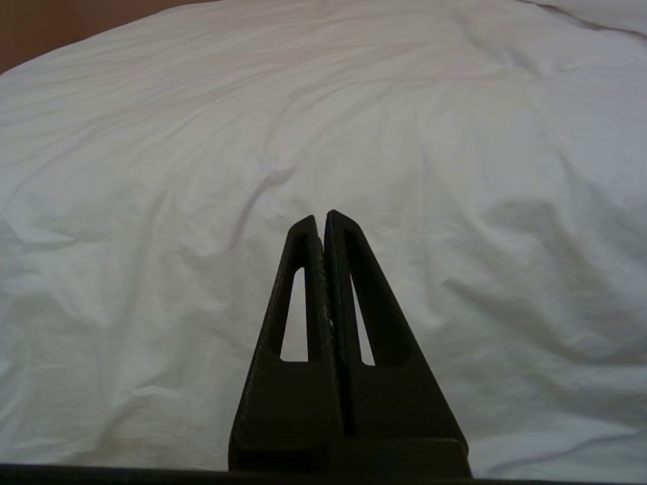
The Euclidean distance from the duvet at (121, 203) to the spot at (515, 63) measures 0.57 m.
From the camera's viewpoint, the closer of the duvet at (121, 203) and the spot at (357, 73) is the duvet at (121, 203).
The estimated depth of the spot at (614, 306) from the camera is 0.44 m.
The distance between the camera and the spot at (149, 133) comes out to 0.50 m.
Along the camera's viewing axis, the spot at (566, 306) is 0.44 m out.
The photo places the spot at (55, 183) at a depth of 0.46 m.
From the viewpoint of this photo, the spot at (17, 36) is 1.92 m away.
